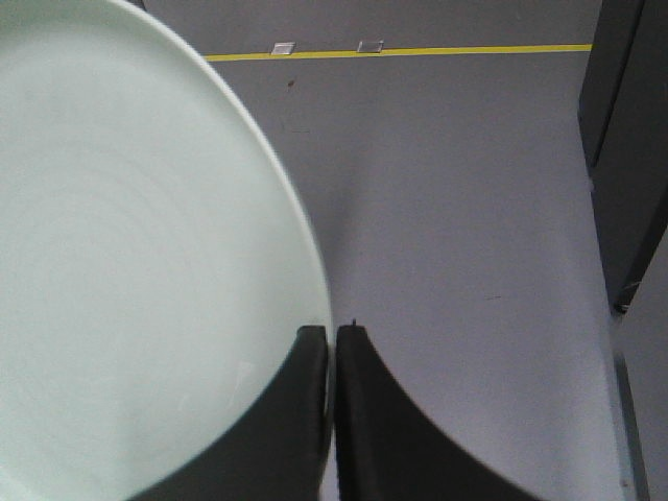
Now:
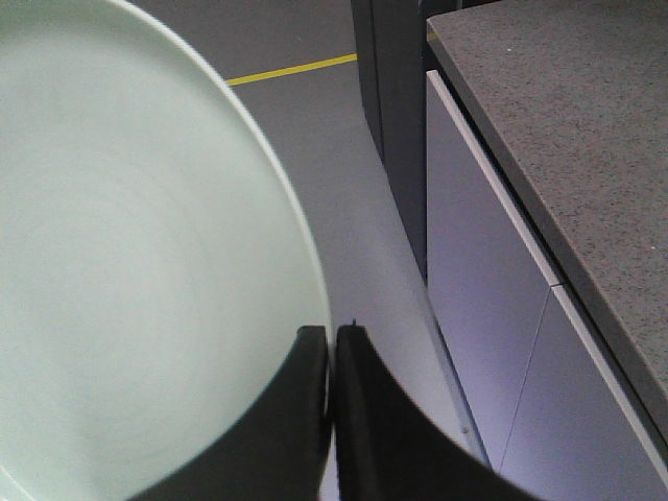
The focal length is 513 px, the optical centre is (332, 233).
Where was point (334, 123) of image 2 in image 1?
[540, 114]
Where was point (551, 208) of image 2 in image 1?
out of view
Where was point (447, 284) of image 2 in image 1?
[661, 324]
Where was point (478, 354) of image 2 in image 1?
out of view
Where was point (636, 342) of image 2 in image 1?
out of view
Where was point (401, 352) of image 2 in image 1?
[566, 376]
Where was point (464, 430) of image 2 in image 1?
[624, 483]
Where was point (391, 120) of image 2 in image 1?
[628, 125]
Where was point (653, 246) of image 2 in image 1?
out of view
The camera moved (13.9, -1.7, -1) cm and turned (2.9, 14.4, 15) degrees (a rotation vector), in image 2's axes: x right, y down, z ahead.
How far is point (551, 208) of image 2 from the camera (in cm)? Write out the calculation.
In image 1: out of view, so can't triangulate
Depth ~ 53.3 cm
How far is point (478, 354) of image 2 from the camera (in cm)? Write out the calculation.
In image 1: out of view, so can't triangulate
Depth ~ 93.4 cm
